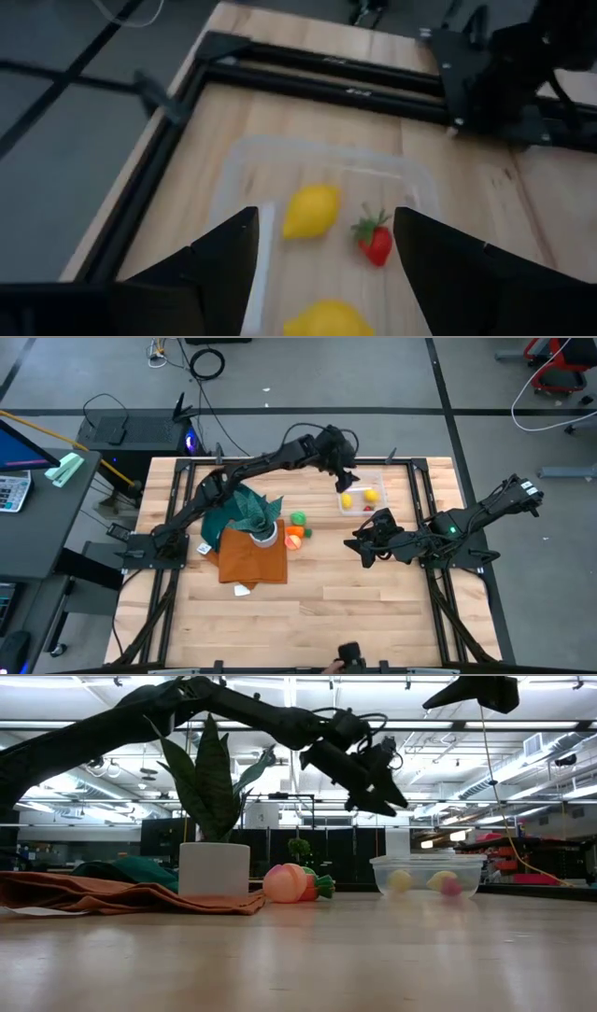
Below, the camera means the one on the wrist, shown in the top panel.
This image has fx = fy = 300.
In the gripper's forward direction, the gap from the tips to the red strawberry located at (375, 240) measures 13.3 cm.
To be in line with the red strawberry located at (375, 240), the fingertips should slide 5.5 cm right.
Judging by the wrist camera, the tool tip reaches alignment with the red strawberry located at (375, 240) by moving down.
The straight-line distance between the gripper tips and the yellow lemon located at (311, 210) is 15.2 cm.
